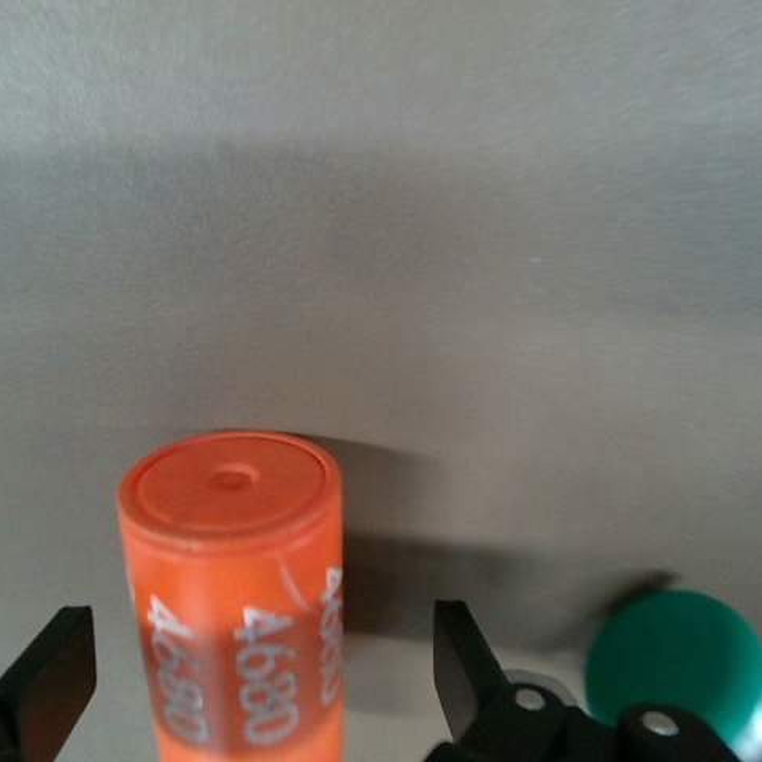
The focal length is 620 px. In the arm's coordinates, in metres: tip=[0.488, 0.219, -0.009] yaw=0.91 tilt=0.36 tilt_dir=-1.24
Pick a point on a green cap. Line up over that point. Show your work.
Green cap: at (678, 650)
Where the gripper would land: (266, 620)
Offset right in the picture ≈ 0.093 m
Offset up in the picture ≈ 0.018 m (as if seen from straight overhead; perspective puts the point's pixel below the landing spot)
Picture right, in the arm's axes = (cos(yaw), sin(yaw)) = (cos(0.91), sin(0.91)) = (0.614, 0.790)
Picture up, in the arm's axes = (-sin(yaw), cos(yaw)) = (-0.790, 0.614)
Move = offset right × picture right + offset up × picture up = 0.093 × (0.614, 0.790) + 0.018 × (-0.790, 0.614) = (0.043, 0.085) m
Goal = tip + move = (0.488, 0.219) + (0.043, 0.085) = (0.531, 0.304) m
Distance to move = √(0.043² + 0.085²) = 0.095 m
Already lined up (within 0.02 m)? 0.095 ≥ 0.02, so no
